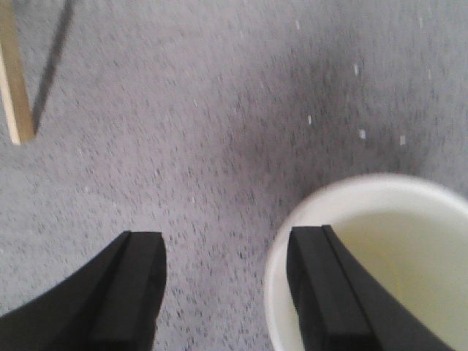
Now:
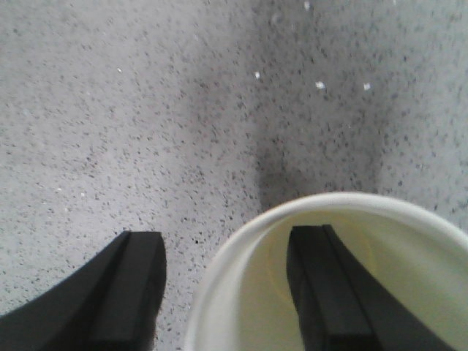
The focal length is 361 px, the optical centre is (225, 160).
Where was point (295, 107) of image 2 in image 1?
[339, 150]
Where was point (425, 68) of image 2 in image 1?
[454, 132]
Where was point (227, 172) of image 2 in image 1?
[273, 197]
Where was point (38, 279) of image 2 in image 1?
hidden
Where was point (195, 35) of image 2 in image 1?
[260, 82]
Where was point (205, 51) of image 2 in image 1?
[266, 96]
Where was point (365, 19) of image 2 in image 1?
[405, 87]
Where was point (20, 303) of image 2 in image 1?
hidden
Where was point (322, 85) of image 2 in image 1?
[364, 134]
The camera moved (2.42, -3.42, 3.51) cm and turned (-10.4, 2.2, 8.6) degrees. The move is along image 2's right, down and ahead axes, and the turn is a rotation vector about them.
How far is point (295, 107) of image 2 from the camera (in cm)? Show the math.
Same point in image 1: (339, 150)
Lens distortion: small
With the camera's turn undone = (339, 150) rotated by (10.4, -2.2, -8.6) degrees = (319, 68)
Disparity in y = 68 - 107 = -39 px
Pixels from centre = 68 - 160 = -92 px
Depth = (focal length × move down - pixels from centre × move ahead) / disparity = (361 × (-3.42) - (-92) × 3.51) / (-39) = (-1234.62 - (-322.92)) / (-39) = -911.7 / (-39) = 23.4 cm
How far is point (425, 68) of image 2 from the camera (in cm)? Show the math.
Same point in image 1: (454, 132)
Lens distortion: small
With the camera's turn undone = (454, 132) rotated by (10.4, -2.2, -8.6) degrees = (432, 32)
Disparity in y = 32 - 68 = -36 px
Pixels from centre = 32 - 160 = -128 px
Depth = (focal length × move down - pixels from centre × move ahead) / disparity = (361 × (-3.42) - (-128) × 3.51) / (-36) = (-1234.62 - (-449.28)) / (-36) = -785.34 / (-36) = 21.8 cm
